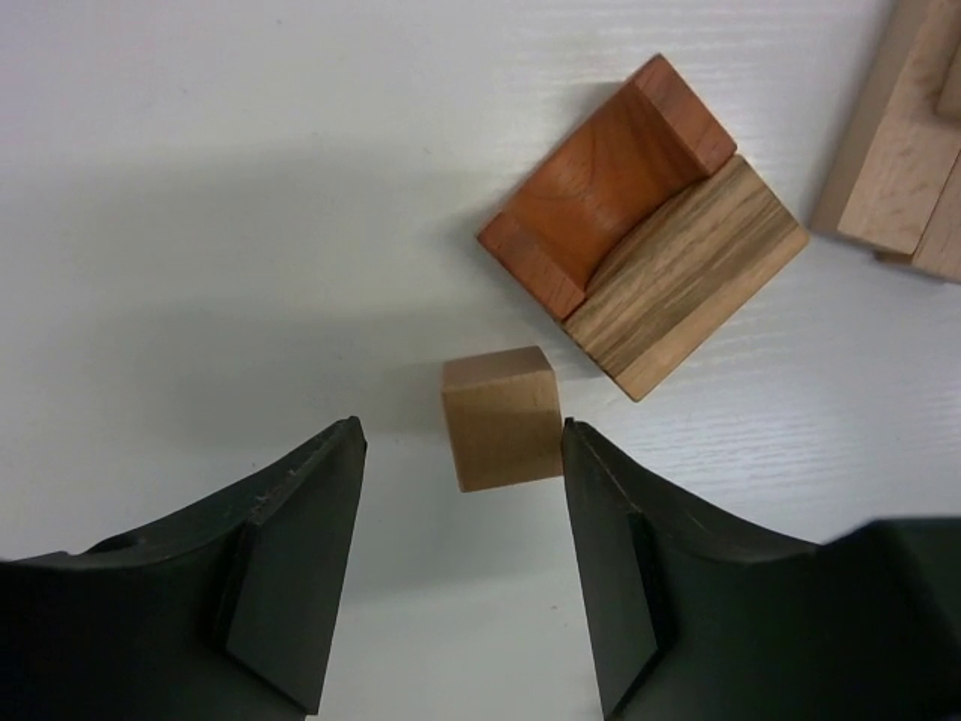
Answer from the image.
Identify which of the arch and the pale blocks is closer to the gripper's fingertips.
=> the arch
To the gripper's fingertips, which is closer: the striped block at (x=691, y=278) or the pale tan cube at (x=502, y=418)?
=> the pale tan cube
